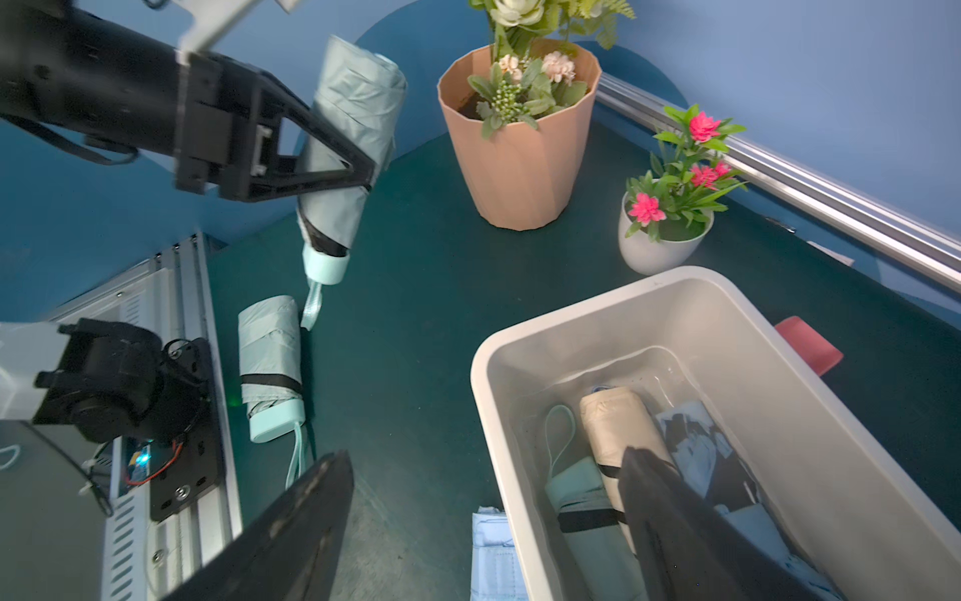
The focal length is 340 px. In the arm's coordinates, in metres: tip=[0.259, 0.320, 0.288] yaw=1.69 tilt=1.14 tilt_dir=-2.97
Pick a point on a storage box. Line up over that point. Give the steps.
Storage box: at (672, 336)
Spot straight below the gripper: (513, 530)
Gap right in the picture ≈ 0.160 m
Gap up in the picture ≈ 0.152 m
Picture right, in the arm's axes = (cos(yaw), sin(yaw)) = (cos(1.69), sin(1.69)) = (-0.119, 0.993)
Picture up, in the arm's axes = (-sin(yaw), cos(yaw)) = (-0.993, -0.119)
Move = gap right * picture right + gap up * picture up = 0.160 * (-0.119, 0.993) + 0.152 * (-0.993, -0.119) = (-0.170, 0.141) m
Goal = tip + move = (0.259, 0.320) + (-0.170, 0.141) = (0.089, 0.461) m
Distance to move = sqrt((-0.170)^2 + 0.141^2) = 0.221 m
Lined up before moving (within 0.02 m)? 0.221 >= 0.02, so no
